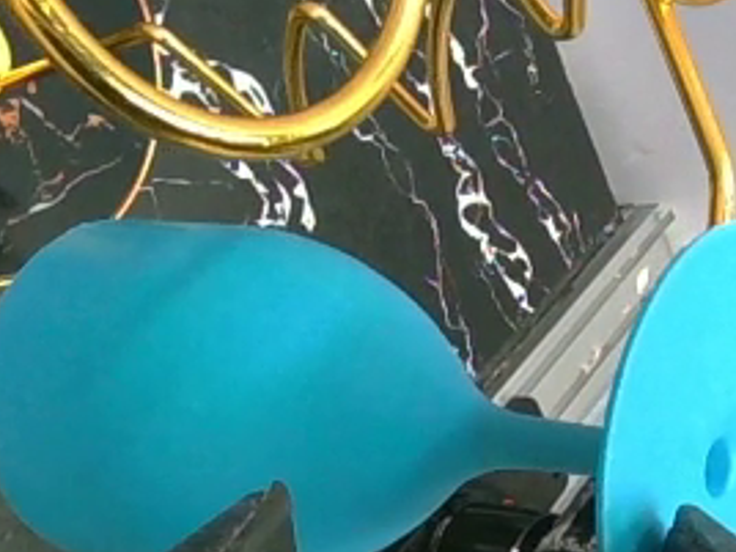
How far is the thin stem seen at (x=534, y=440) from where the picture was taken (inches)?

Approx. 7.1 in

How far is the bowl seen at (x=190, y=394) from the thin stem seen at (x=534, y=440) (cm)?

Approx. 6.6 cm

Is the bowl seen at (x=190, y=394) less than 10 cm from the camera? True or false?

False

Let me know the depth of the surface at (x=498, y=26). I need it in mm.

Approx. 605 mm

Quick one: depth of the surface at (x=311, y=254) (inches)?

Approx. 8.8 in

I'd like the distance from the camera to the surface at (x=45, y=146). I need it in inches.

Approx. 15.6 in

